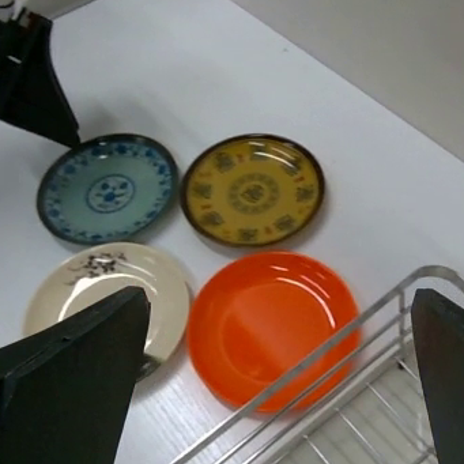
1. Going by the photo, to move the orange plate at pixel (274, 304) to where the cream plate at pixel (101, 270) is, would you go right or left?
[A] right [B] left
B
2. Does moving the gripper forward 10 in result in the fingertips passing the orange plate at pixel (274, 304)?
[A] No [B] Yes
B
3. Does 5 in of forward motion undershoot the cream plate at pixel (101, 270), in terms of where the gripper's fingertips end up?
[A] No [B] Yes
B
